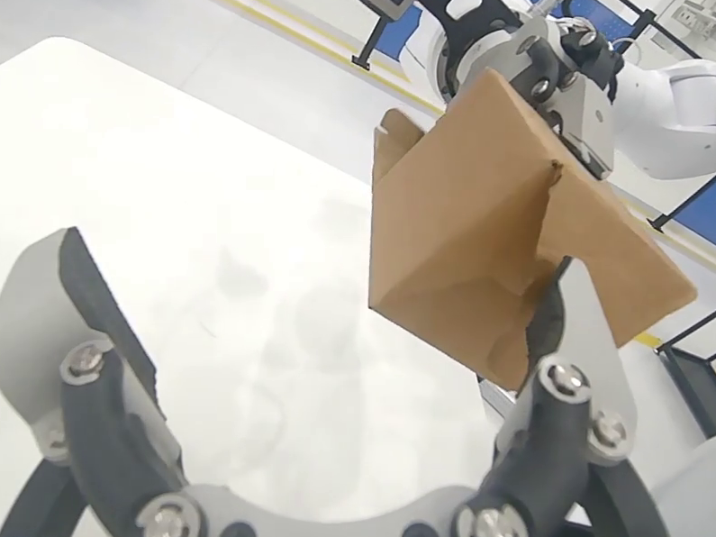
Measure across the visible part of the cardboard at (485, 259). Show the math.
True size ≈ 8.1 cm
Endpoints: (413, 331), (581, 166)
Size in pixels = sqrt((581 - 413)^2 + (331 - 166)^2) = 235 px
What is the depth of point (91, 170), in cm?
40.9
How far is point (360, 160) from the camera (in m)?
2.02
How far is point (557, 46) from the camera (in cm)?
20.1
